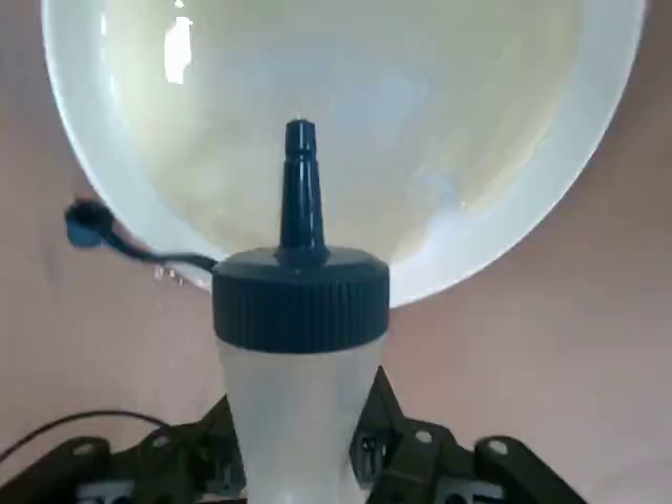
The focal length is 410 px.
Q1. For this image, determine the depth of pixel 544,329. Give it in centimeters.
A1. around 26.7 cm

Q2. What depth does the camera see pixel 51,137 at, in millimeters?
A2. around 142 mm

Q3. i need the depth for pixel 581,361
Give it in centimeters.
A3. around 30.3 cm

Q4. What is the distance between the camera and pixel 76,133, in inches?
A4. around 4.9 in

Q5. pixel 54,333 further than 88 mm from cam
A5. yes

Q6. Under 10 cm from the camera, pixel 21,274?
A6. no

